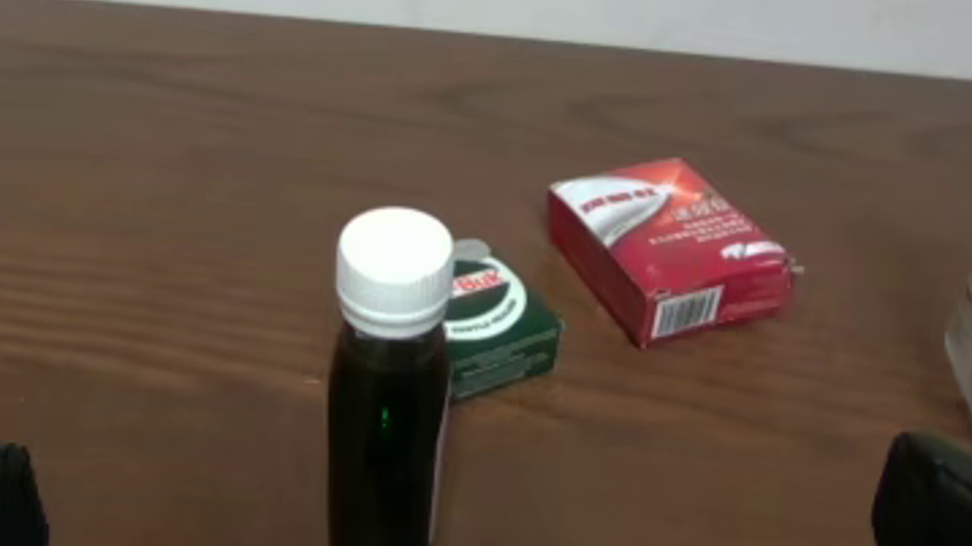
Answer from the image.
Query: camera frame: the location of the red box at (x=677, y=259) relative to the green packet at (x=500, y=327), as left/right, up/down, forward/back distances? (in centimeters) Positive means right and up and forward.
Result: +7.3, +2.2, +3.1
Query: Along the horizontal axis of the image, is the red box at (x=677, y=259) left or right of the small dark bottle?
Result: right
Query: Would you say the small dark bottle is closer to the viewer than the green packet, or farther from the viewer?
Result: closer
